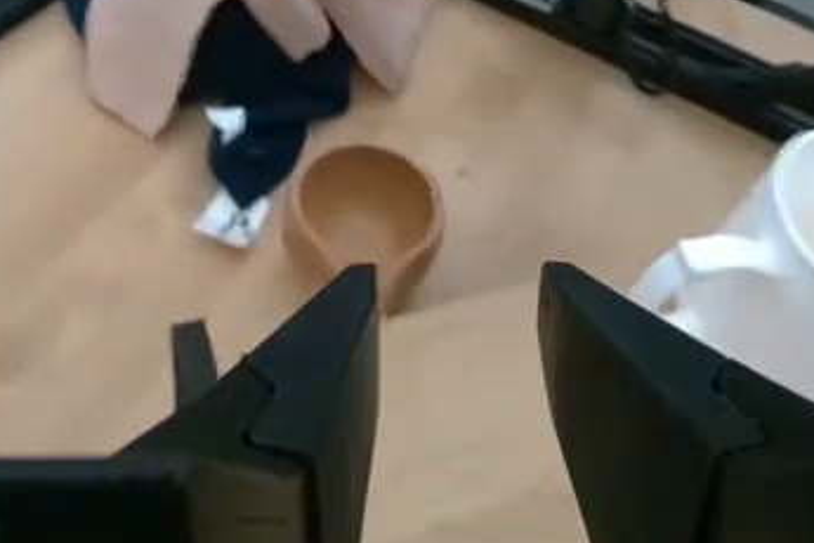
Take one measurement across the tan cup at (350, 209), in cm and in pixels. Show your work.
True size ≈ 9.2 cm
Edge pixels: (297, 177), (433, 258)
Size in the image = sqrt((433 - 297)^2 + (258 - 177)^2) = 158 px
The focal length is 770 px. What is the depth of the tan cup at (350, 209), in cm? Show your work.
Distance from the camera = focal length * true size / size in the image = 770 * 9.2 / 158 = 44.8 cm
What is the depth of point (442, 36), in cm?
64.0
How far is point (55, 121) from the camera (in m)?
0.513
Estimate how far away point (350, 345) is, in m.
0.078
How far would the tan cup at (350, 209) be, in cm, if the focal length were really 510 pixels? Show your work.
Distance from the camera = focal length * true size / size in the image = 510 * 9.2 / 158 = 29.7 cm
